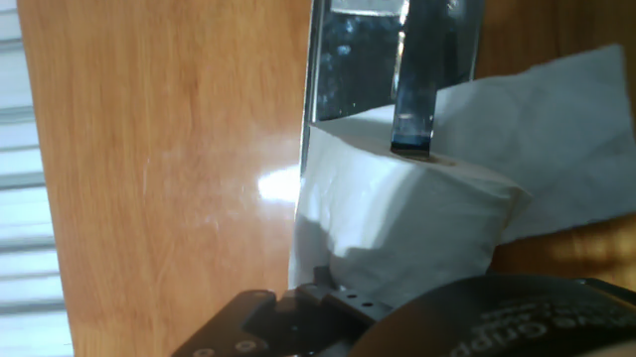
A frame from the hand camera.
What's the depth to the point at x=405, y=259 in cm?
18.8 cm
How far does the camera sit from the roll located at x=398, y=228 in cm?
18.7 cm
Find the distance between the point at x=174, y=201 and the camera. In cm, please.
30.1 cm
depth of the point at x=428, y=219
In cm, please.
18.4 cm
